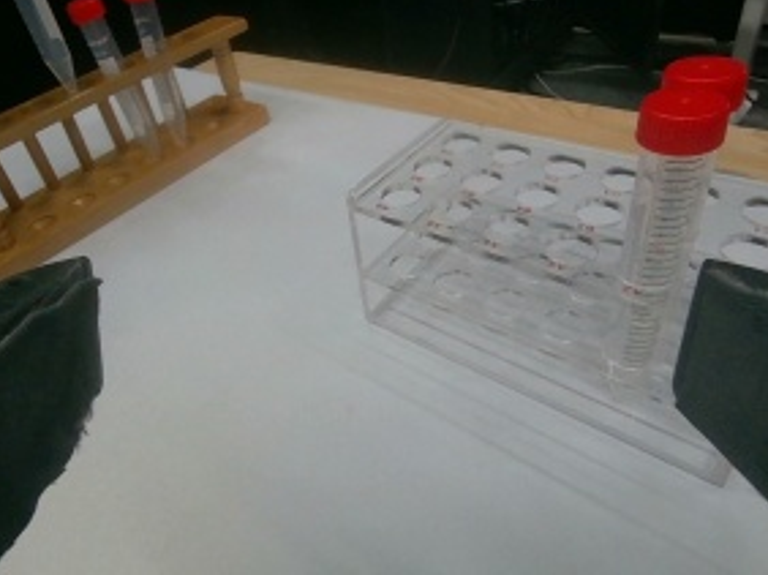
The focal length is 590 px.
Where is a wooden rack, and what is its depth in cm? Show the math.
Pixel: (20, 232)
Edges: (77, 89), (131, 205)
Apparent size = √((131 − 77)² + (205 − 89)²) = 128 px
Actual size ≈ 8.4 cm
Depth = focal length × actual size / apparent size = 590 × 8.4 / 128 = 38.7 cm
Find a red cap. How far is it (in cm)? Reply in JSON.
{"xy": [682, 126], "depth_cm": 15.0}
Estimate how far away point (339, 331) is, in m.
0.29
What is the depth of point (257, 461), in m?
0.24
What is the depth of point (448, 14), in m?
1.51
